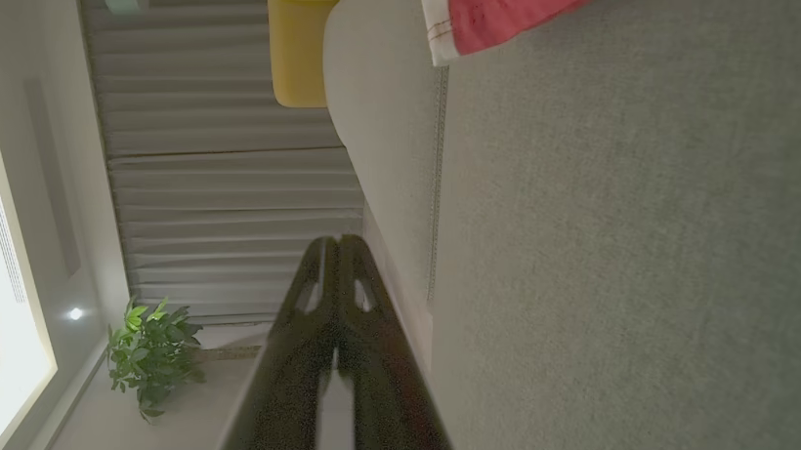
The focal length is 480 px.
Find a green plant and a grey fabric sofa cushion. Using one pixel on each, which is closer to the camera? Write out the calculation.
Green plant: at (151, 343), depth: about 339.9 cm
Grey fabric sofa cushion: at (695, 302), depth: about 14.1 cm
Compare the depths: 14.1 < 339.9
Answer: grey fabric sofa cushion
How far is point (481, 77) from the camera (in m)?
0.296
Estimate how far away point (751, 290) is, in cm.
12.4
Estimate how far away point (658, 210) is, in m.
0.154
